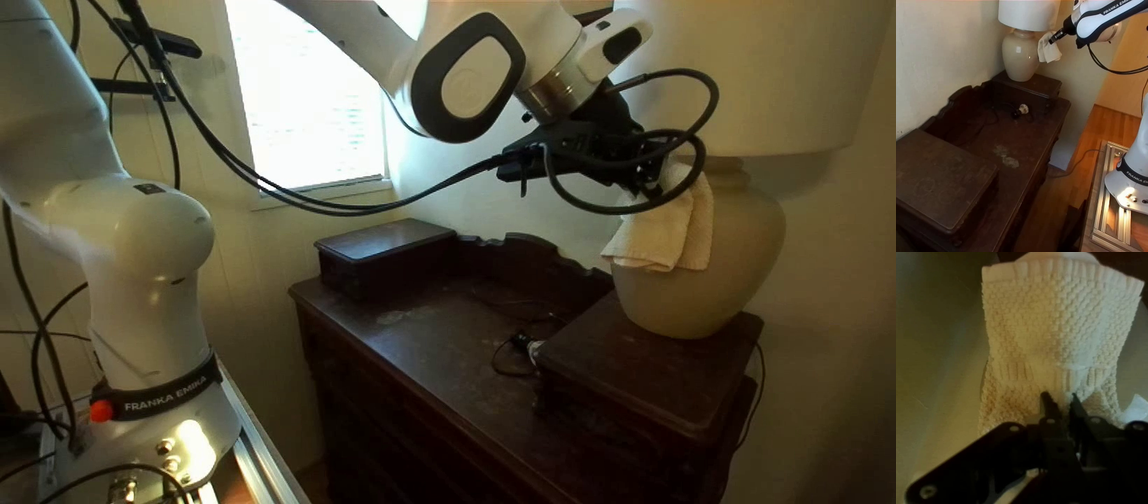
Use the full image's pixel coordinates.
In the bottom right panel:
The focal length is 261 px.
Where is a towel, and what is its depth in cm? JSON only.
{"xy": [1057, 319], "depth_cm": 14.6}
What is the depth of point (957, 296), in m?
0.59
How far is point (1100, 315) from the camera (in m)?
0.15
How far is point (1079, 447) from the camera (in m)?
0.13
